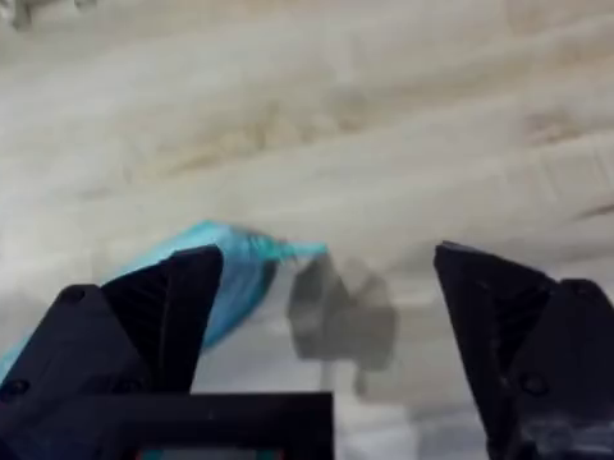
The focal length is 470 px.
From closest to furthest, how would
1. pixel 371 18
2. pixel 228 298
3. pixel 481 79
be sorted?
pixel 228 298 → pixel 481 79 → pixel 371 18

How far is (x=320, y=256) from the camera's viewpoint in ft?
1.18

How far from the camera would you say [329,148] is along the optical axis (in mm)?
374

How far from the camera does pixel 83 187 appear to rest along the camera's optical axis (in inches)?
16.16

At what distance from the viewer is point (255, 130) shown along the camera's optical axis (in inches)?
15.32

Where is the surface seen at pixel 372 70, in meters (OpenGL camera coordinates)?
(0.054, 0.130, -0.379)

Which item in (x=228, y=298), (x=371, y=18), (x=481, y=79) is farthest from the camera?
(x=371, y=18)

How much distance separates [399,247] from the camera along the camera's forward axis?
35.0 centimetres

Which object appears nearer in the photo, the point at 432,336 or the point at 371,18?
the point at 432,336

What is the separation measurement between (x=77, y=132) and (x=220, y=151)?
0.14 metres

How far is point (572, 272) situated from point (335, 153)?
19.4cm

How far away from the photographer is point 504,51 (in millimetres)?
361

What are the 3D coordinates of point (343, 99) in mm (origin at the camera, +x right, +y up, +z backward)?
(30, 107, -379)

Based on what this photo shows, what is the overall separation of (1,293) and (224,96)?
0.25m

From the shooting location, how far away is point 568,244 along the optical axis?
1.075ft

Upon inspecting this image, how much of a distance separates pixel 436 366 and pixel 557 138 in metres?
0.19

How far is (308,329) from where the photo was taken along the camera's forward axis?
35.3 cm

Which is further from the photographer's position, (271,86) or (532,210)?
(271,86)

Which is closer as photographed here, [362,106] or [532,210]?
[532,210]

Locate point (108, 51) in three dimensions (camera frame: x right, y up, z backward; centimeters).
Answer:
(-18.1, 16.3, -43.2)

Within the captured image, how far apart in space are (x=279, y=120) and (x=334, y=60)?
0.07 m

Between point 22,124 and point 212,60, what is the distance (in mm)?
186

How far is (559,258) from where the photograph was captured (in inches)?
12.89
